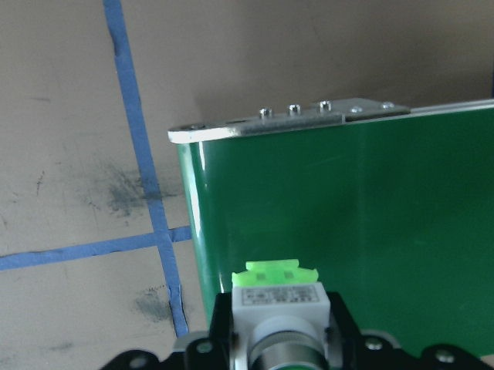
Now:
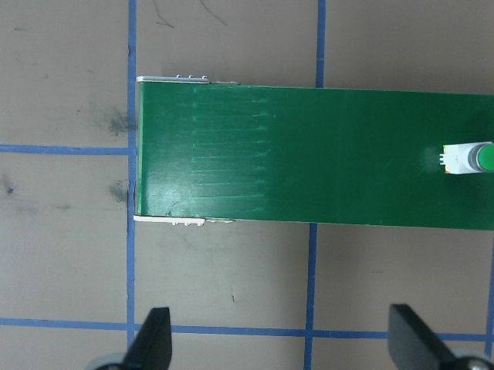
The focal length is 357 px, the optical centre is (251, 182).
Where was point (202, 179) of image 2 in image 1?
hidden
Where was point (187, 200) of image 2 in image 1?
hidden
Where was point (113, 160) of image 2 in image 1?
[132, 259]
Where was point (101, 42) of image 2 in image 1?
[47, 30]
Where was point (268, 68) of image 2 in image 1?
[407, 39]
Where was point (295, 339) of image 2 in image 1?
out of view
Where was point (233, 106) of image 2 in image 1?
[401, 164]
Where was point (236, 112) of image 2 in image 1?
[408, 176]
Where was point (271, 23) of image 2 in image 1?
out of view
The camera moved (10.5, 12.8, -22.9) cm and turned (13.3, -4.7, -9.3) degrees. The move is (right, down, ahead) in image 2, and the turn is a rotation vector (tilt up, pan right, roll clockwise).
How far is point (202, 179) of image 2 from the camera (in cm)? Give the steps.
Match in image 1: hidden, so can't triangulate
Depth by eye: about 39.9 cm
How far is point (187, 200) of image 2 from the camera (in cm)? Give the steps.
Match in image 1: hidden, so can't triangulate
Depth by eye: about 40.1 cm
